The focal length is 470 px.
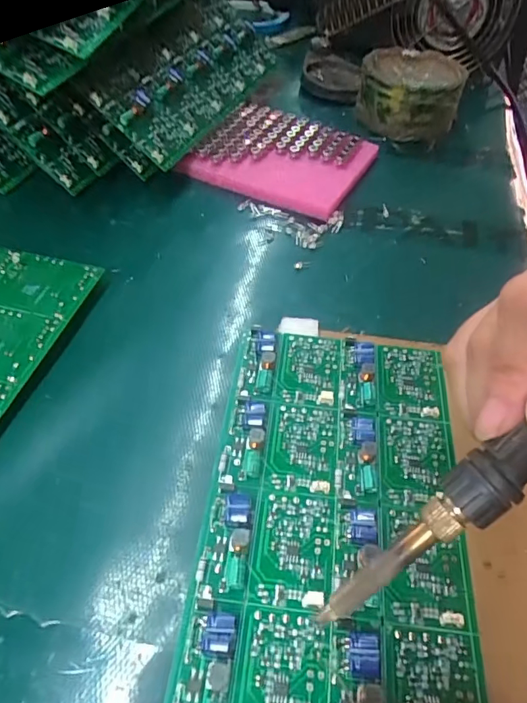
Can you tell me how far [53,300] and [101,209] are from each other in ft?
0.320

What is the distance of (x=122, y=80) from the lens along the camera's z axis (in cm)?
33.8

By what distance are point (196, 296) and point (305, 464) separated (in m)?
0.132

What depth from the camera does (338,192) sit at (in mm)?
349

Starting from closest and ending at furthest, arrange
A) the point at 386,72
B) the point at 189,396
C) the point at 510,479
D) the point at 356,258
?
the point at 510,479 → the point at 189,396 → the point at 356,258 → the point at 386,72

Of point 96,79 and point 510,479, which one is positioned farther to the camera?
point 96,79

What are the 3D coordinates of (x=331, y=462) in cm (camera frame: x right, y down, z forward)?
(3.1, 5.1, 20.8)

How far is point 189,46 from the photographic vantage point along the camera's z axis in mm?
381

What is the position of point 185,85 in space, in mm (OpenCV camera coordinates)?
(-59, -201, 369)

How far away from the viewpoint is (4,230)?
343 mm

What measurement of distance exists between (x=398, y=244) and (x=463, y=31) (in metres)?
0.281

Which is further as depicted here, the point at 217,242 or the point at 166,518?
the point at 217,242

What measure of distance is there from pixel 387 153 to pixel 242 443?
0.303 meters

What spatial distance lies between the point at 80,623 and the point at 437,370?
20.0 centimetres

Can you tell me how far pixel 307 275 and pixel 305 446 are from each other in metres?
0.133

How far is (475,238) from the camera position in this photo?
33.5 centimetres

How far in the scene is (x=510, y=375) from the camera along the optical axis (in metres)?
0.133

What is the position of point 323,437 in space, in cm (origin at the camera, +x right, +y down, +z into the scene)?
(2.8, 4.0, 21.6)

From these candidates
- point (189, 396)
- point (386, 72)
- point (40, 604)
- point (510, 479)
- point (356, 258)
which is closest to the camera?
point (510, 479)

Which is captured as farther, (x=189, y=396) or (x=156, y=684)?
(x=189, y=396)

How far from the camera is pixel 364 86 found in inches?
16.04

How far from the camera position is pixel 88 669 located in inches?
6.42

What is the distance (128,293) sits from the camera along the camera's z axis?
28.8cm
